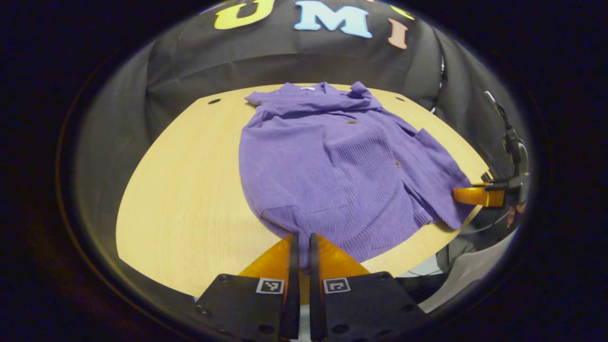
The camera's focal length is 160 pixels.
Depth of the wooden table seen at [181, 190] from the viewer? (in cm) About 18.5 centimeters
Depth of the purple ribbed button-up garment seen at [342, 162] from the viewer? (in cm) About 22.3 centimeters
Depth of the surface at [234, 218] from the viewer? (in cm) About 16.3 centimeters
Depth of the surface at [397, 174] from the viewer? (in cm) About 19.7 centimeters
